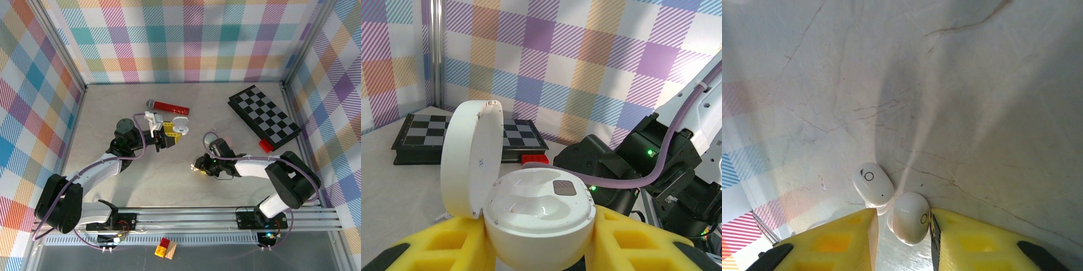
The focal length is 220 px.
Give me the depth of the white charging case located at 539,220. Roughly 2.5 inches.
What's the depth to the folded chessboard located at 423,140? About 19.9 inches.
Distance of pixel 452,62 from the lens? The depth is 30.3 inches.
